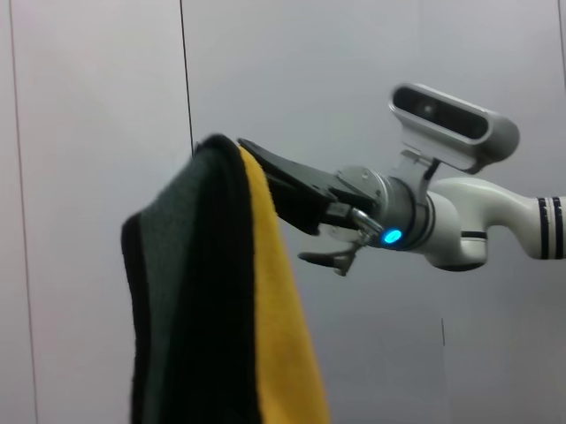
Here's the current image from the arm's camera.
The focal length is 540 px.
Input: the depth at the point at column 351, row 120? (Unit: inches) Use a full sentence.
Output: The point at column 351, row 120 is at a depth of 33.3 inches.
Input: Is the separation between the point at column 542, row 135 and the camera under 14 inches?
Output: No
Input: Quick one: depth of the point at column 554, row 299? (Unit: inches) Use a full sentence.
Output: In camera coordinates, the point at column 554, row 299 has a depth of 31.8 inches.
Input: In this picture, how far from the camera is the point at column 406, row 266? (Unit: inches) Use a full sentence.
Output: The point at column 406, row 266 appears at a camera distance of 33.0 inches.
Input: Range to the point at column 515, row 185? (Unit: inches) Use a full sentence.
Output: The point at column 515, row 185 sits 32.2 inches from the camera.
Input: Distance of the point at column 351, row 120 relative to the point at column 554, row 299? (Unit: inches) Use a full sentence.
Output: The distance from the point at column 554, row 299 to the point at column 351, row 120 is 16.0 inches.
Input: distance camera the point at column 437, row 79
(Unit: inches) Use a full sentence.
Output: The camera sees the point at column 437, row 79 at a depth of 32.8 inches.
